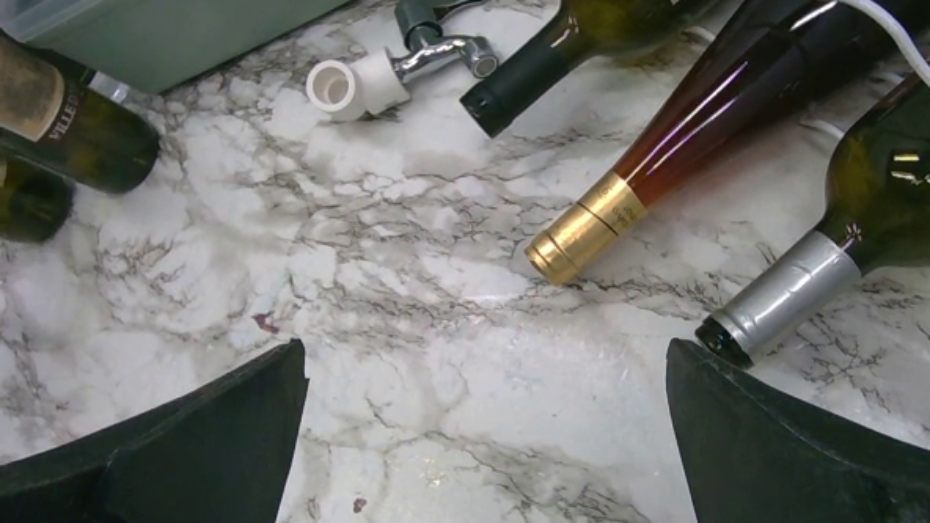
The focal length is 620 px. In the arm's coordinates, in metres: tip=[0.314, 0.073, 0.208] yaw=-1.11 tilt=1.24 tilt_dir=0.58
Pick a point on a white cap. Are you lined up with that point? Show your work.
White cap: pixel (343, 90)
Going straight down, the gripper lands at: (630, 433)
Error right in the picture ≈ -0.162 m
Error up in the picture ≈ 0.225 m
Picture right, in the arm's axes = (cos(yaw), sin(yaw)) = (cos(-1.11), sin(-1.11)) = (0.445, -0.896)
Picture up, in the arm's axes = (-sin(yaw), cos(yaw)) = (0.896, 0.445)
Move = error right × picture right + error up × picture up = -0.162 × (0.445, -0.896) + 0.225 × (0.896, 0.445) = (0.130, 0.245) m
Target = tip + move = (0.314, 0.073) + (0.130, 0.245) = (0.444, 0.318) m
Distance to move = √(0.130² + 0.245²) = 0.277 m
Lined up (within 0.02 m)? 0.277 ≥ 0.02, so no
